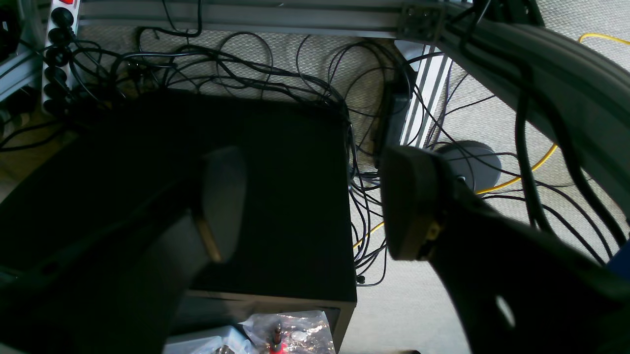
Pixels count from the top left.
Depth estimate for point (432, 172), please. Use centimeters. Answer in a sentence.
It's about 8.3 cm away.
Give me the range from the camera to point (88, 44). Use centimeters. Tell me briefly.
57.9 cm from the camera.
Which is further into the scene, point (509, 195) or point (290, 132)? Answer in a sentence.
Point (509, 195) is further.
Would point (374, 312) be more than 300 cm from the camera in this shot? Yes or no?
no
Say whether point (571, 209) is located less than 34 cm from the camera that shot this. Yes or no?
no
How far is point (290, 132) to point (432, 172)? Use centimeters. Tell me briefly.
Approximately 47.2 cm.
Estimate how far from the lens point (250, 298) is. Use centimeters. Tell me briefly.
Estimated at 28.0 cm.
